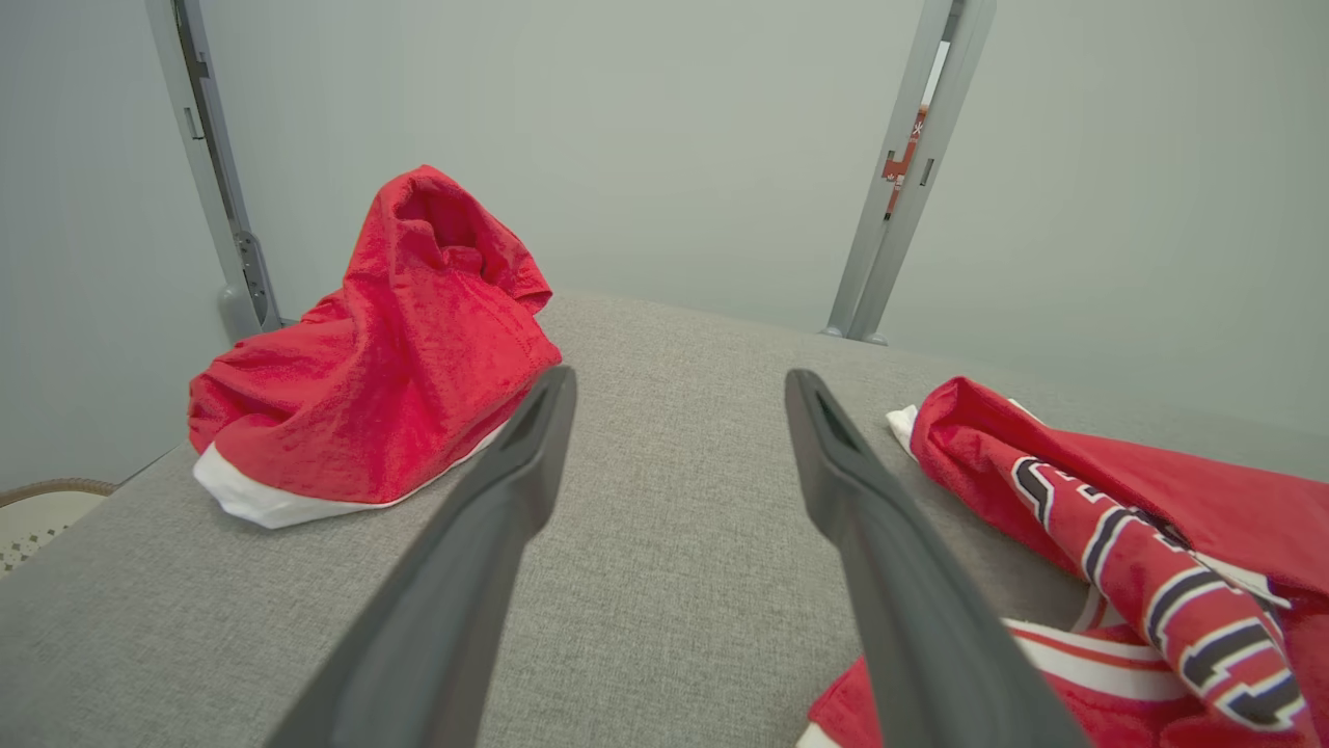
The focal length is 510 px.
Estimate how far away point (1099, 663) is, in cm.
17.0
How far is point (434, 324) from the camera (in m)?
0.257
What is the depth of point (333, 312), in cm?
29.8
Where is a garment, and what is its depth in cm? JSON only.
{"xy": [353, 401], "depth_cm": 22.6}
